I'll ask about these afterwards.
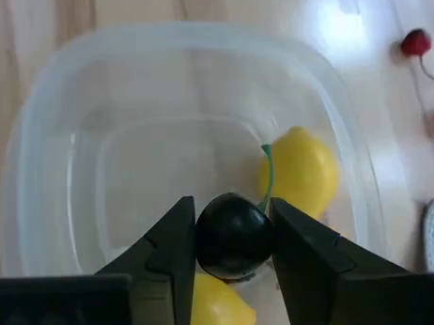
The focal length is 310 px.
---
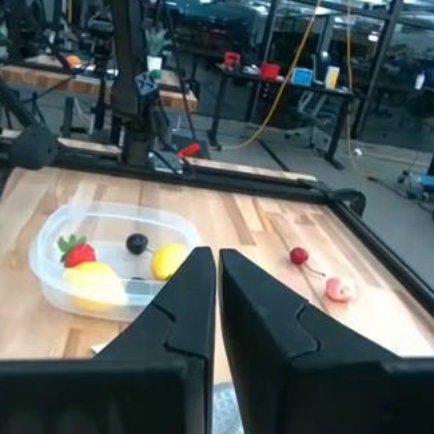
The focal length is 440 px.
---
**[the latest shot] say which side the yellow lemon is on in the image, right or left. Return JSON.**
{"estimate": "left"}

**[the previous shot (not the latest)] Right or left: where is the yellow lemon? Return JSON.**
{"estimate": "right"}

